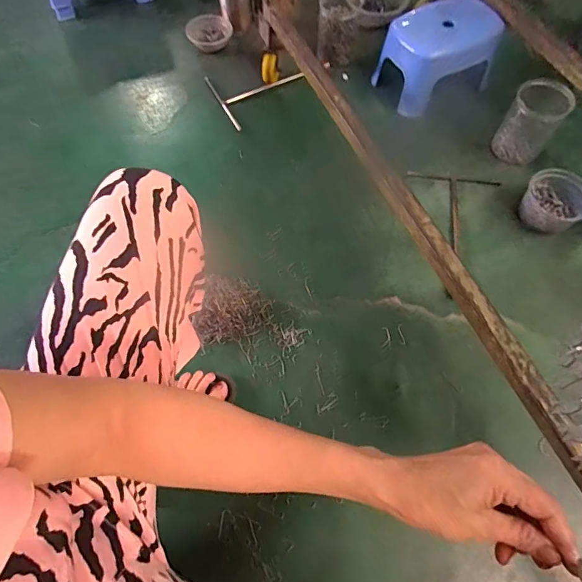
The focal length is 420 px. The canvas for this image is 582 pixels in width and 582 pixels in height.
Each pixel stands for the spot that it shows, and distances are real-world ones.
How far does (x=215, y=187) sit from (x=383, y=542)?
2.337ft

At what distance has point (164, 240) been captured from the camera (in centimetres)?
42.1

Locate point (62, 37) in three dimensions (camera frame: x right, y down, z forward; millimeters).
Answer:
(-637, -706, 1132)

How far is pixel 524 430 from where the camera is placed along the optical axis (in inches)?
25.91

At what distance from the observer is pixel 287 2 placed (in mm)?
1093

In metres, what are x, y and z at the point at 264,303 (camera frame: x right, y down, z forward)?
(-0.048, 0.022, 0.752)

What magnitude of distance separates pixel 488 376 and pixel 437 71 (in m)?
0.642

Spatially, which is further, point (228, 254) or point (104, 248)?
point (228, 254)

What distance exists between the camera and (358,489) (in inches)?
12.10

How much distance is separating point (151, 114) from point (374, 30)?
2.083 ft

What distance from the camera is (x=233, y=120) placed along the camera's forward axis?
0.960 m

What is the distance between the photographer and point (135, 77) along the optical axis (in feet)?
3.483

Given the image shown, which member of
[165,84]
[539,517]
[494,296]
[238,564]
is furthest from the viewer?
[165,84]

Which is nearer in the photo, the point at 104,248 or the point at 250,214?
the point at 104,248

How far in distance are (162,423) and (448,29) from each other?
1.001 m

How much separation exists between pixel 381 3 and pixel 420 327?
0.890 metres

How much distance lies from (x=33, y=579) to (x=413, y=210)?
60.7 centimetres

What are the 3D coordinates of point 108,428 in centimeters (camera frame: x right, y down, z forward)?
(-12.6, 9.5, 28.8)

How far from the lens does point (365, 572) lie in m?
0.587

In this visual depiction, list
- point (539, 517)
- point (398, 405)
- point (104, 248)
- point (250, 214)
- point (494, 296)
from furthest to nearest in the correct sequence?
point (250, 214), point (494, 296), point (398, 405), point (104, 248), point (539, 517)

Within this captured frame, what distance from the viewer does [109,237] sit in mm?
401

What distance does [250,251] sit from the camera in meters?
0.837

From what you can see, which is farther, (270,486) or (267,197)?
(267,197)
